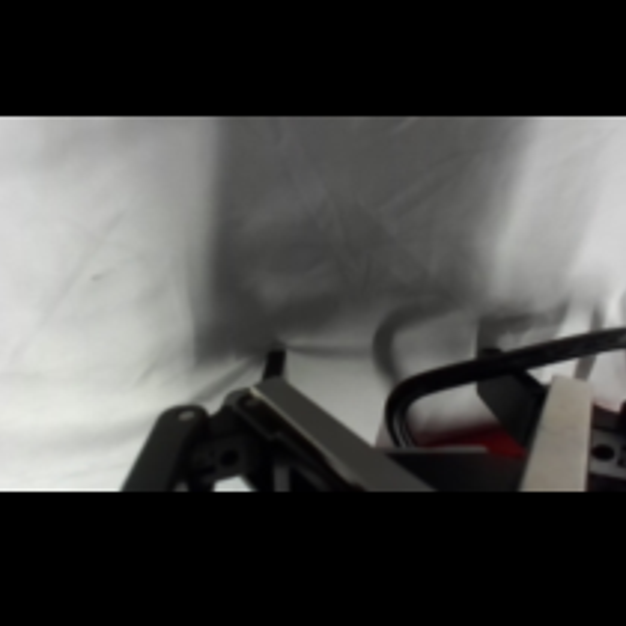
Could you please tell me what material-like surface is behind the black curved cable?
A whitish, wrinkled, cloth-like surface
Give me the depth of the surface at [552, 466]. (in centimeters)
roughly 7.4 cm
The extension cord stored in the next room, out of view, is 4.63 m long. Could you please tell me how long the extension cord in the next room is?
4.63 m
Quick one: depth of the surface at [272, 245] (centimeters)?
roughly 13.2 cm
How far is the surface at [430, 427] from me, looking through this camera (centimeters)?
roughly 17.8 cm
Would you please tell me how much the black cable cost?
Sorry, the photo can't show its price.
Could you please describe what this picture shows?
It shows black and grey gripper parts, a curved black cable and a bit of something red along the bottom, in front of a wrinkled whitish surface with a broad grey shadow.
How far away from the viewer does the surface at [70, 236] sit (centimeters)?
roughly 12.3 cm
